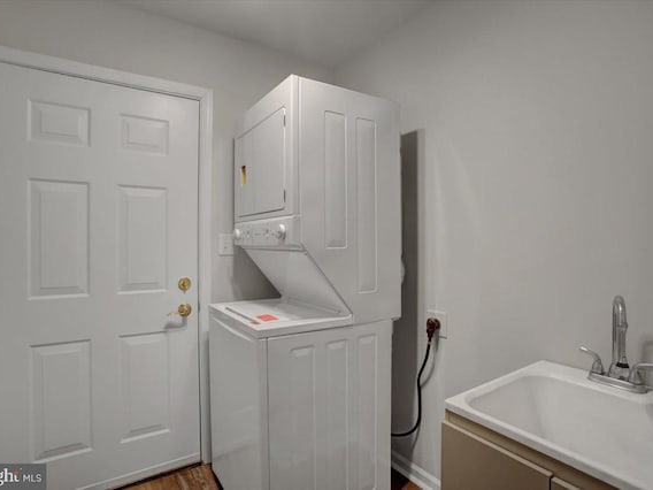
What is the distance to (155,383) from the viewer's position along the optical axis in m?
2.06

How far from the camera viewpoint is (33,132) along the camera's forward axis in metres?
1.78

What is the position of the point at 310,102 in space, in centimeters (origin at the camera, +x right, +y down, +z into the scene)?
(-7, -61, 161)

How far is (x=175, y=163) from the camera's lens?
6.89 feet

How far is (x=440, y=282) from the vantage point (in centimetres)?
190

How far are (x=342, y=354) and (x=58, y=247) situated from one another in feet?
4.76

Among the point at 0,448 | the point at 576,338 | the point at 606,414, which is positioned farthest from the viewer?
the point at 0,448

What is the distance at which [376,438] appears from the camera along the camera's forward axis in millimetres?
1789

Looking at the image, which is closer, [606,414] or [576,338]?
[606,414]

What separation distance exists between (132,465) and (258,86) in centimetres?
226

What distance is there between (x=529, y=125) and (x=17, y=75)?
226cm

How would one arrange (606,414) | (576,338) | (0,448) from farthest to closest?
(0,448)
(576,338)
(606,414)

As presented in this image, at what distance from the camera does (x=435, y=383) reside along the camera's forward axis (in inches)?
75.9

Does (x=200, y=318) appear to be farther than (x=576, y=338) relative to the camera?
Yes

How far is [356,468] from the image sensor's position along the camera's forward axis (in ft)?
5.66

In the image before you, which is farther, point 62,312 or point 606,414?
point 62,312

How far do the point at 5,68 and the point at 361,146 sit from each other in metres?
1.65

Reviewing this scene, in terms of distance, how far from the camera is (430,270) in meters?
1.96

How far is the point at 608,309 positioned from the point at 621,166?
492 mm

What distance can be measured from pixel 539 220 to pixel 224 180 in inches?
65.8

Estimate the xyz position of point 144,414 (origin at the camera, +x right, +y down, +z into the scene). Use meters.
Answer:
(-0.97, 0.91, 2.03)

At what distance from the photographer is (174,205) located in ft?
6.89

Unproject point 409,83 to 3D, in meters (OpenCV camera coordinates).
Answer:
(0.46, -0.89, 2.06)
